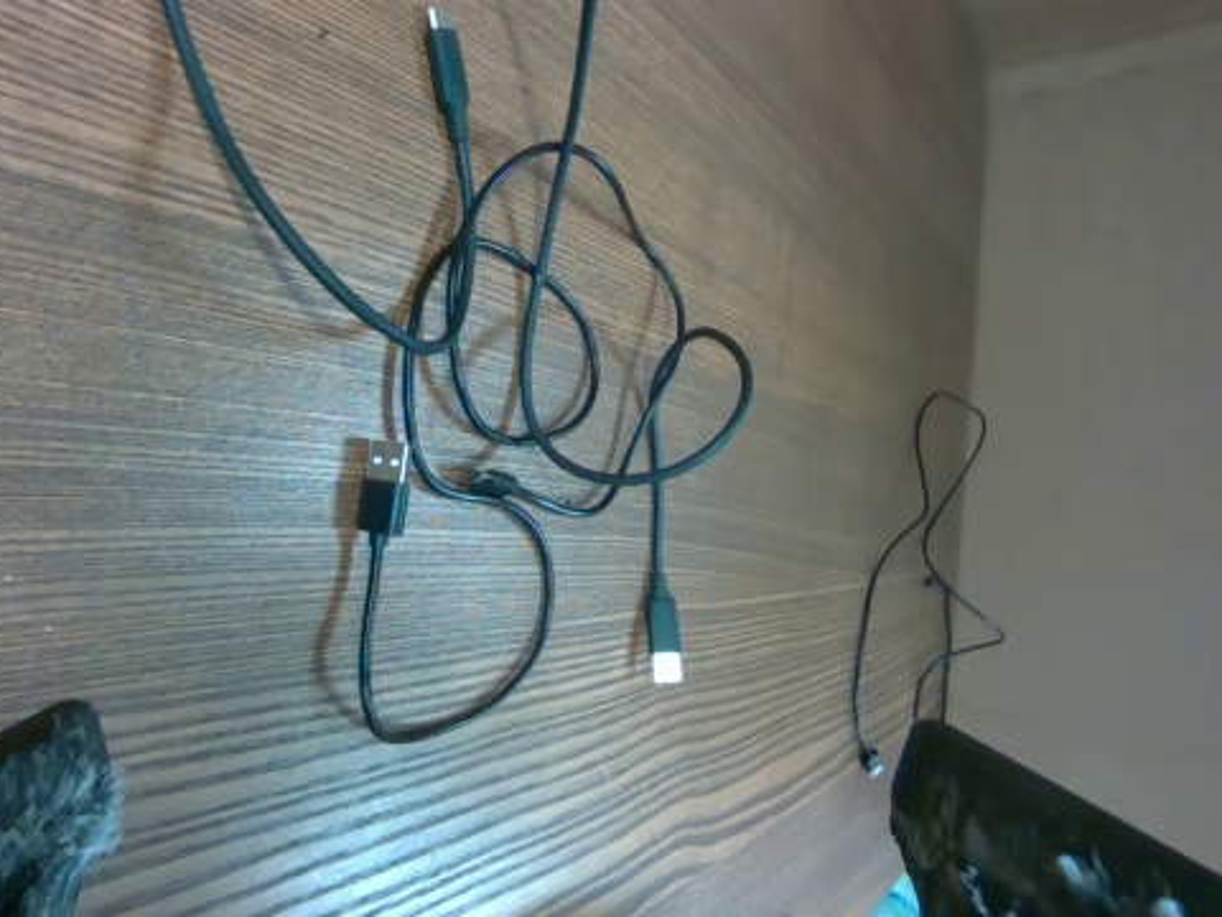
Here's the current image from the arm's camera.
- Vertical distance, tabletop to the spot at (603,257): 0 millimeters
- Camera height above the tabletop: 202 millimeters
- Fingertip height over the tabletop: 141 millimeters
